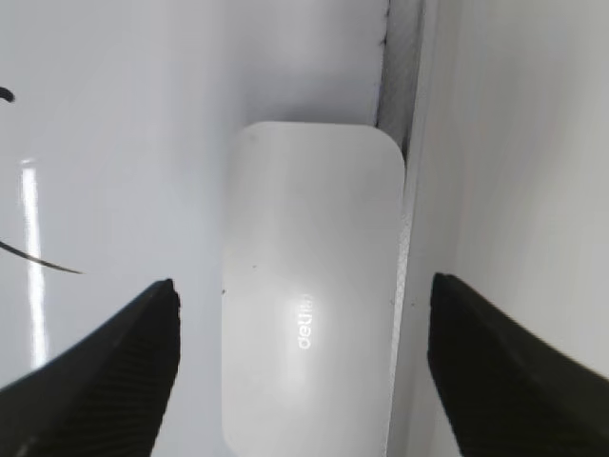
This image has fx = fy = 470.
depth of the eraser seen at (309, 190) ... 17.3 cm
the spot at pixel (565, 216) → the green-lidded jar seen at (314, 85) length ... not in this picture
